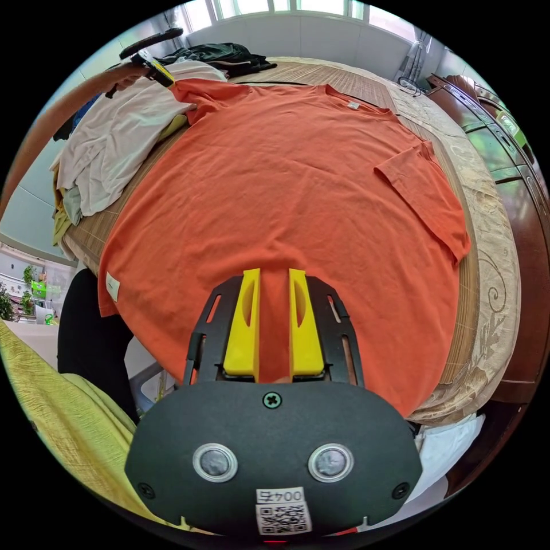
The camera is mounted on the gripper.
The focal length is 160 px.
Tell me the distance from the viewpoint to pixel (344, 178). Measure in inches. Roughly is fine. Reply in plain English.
Pixel (344, 178) has a depth from the camera of 8 in.
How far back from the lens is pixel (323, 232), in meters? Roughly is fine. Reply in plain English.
Pixel (323, 232) has a depth from the camera of 0.20 m.
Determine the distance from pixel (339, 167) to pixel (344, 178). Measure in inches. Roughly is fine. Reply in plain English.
distance from pixel (339, 167) to pixel (344, 178) is roughly 1 in
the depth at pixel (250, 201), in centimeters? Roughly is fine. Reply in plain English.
The z-distance from the camera to pixel (250, 201) is 21 cm.
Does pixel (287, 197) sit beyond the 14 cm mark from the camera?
yes
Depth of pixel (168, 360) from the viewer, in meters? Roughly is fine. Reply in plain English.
Pixel (168, 360) sits 0.18 m from the camera.
